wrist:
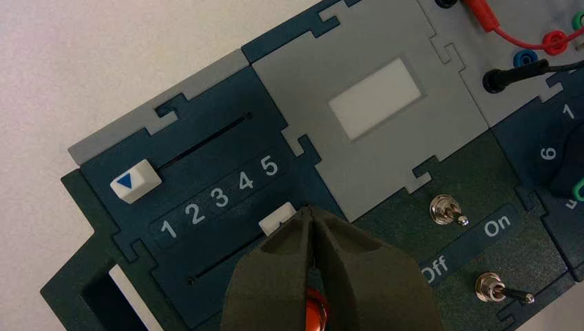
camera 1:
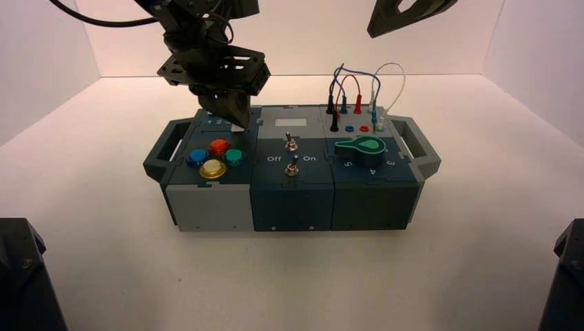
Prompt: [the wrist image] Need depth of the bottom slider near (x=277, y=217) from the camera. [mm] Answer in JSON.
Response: {"value_mm": 148}

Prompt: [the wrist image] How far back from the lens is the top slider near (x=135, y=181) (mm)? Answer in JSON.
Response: {"value_mm": 132}

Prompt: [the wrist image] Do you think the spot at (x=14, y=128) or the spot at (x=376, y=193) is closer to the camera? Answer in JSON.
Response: {"value": "spot at (x=376, y=193)"}

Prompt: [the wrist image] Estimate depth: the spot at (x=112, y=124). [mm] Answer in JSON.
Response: {"value_mm": 144}

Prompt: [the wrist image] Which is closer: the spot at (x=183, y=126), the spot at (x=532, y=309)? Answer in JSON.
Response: {"value": "spot at (x=183, y=126)"}

